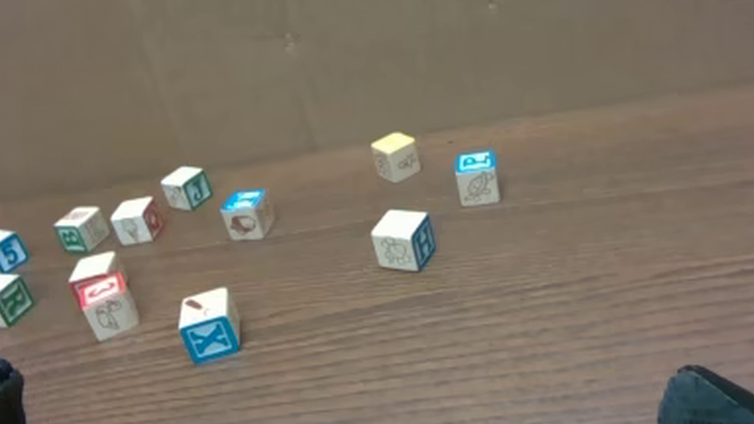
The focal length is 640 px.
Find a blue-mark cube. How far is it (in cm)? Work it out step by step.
Position in the image: (209, 311)
Edge pixels: (201, 295), (219, 356)
Apparent size = √((219 - 201)² + (356 - 295)²) = 64 px
True size ≈ 3.9 cm
Depth = focal length × true size / apparent size = 640 × 3.9 / 64 = 39.0 cm
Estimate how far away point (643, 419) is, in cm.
29.1
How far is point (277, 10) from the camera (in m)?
0.602
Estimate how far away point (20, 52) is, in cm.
66.4
